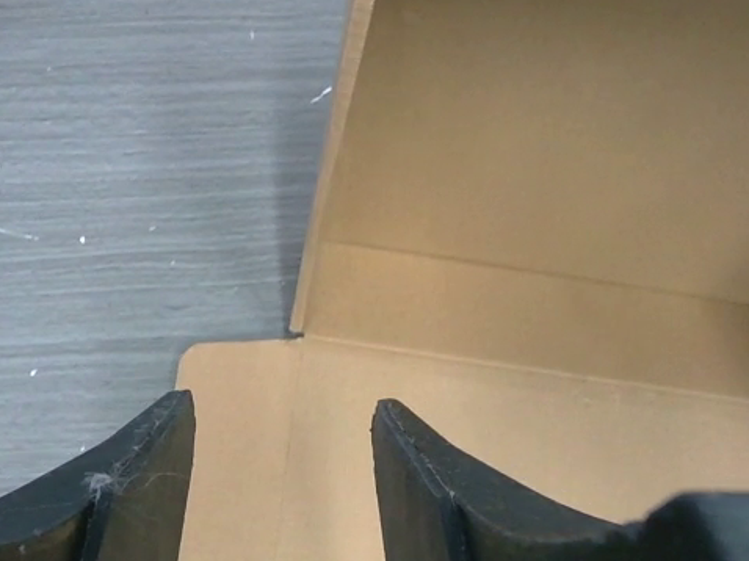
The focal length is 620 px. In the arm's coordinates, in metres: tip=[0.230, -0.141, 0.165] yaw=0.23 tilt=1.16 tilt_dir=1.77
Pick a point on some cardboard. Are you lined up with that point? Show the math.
Cardboard: at (544, 262)
Going straight down, the gripper lands at: (258, 452)
Gap right in the image ≈ 0.147 m
Gap up in the image ≈ 0.097 m
Image right, in the arm's axes = (cos(yaw), sin(yaw)) = (cos(0.23), sin(0.23)) = (0.974, 0.228)
Image up, in the arm's axes = (-sin(yaw), cos(yaw)) = (-0.228, 0.974)
Move = gap right * image right + gap up * image up = 0.147 * (0.974, 0.228) + 0.097 * (-0.228, 0.974) = (0.121, 0.128) m
New position = tip + move = (0.230, -0.141) + (0.121, 0.128) = (0.351, -0.013) m
Distance to move = sqrt(0.121^2 + 0.128^2) = 0.176 m
Lined up (within 0.02 m)? 0.176 >= 0.02, so no
